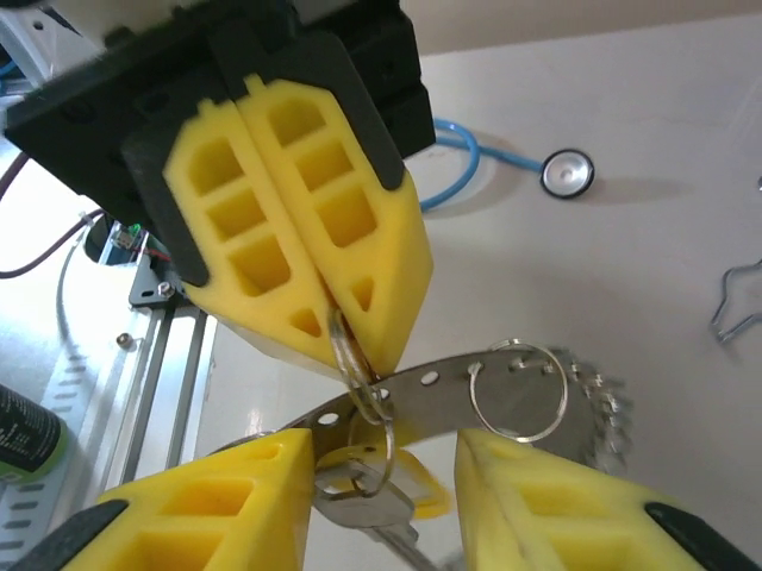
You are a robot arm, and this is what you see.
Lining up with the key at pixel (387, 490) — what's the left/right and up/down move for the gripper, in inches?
Right by 0.0in, down by 0.4in
